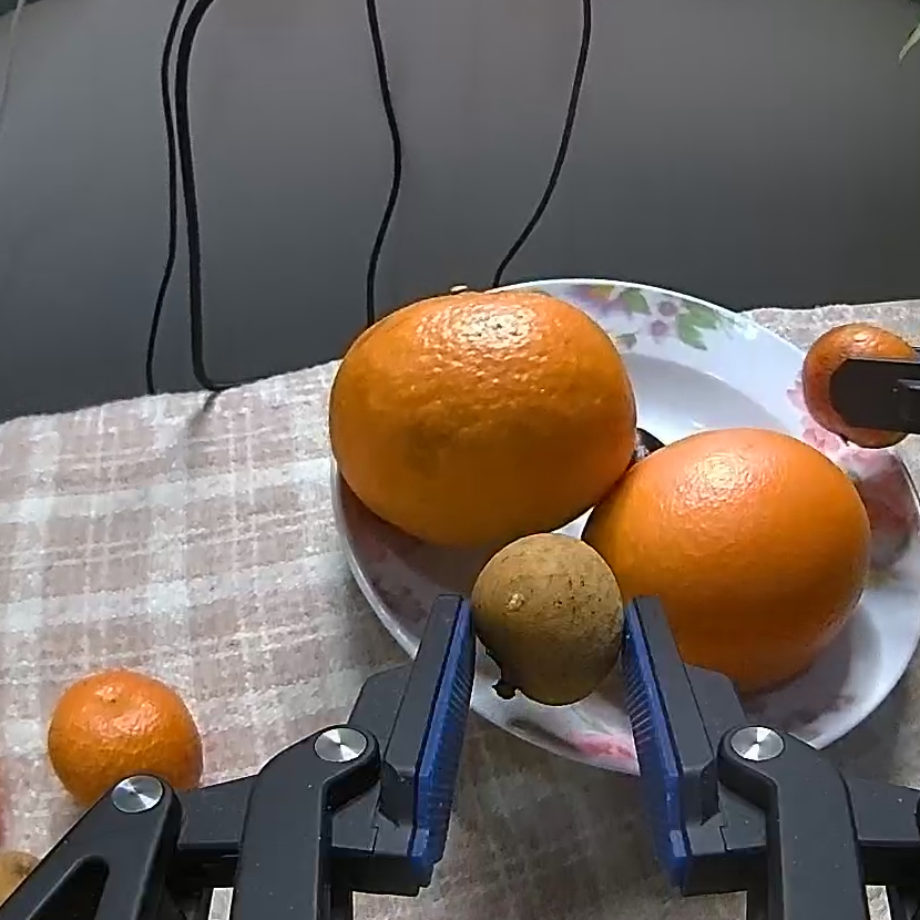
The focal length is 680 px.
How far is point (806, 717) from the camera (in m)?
0.145
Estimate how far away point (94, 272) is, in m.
0.302
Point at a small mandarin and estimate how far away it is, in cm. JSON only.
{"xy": [122, 733], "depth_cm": 11.4}
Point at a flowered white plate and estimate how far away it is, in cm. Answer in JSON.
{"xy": [707, 354], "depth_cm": 24.5}
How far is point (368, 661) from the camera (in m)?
0.169
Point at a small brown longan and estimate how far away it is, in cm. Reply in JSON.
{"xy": [549, 620], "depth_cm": 10.8}
